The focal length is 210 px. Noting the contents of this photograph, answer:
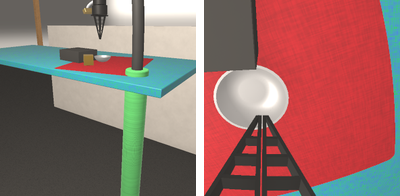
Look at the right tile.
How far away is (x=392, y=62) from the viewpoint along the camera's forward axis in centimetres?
26.8

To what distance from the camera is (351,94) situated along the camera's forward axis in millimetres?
282

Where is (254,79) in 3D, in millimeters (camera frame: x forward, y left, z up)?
(247, 56, 22)

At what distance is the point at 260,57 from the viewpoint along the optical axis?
0.24 metres

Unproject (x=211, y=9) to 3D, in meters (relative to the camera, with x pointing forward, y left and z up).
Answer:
(0.154, 0.074, 0.074)

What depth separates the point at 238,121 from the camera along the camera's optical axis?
0.25m

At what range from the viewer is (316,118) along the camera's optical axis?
0.29 meters

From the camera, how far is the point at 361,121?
31.0cm

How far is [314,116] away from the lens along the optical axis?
0.29 m

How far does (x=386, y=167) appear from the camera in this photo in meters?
0.38

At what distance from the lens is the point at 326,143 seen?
322 mm
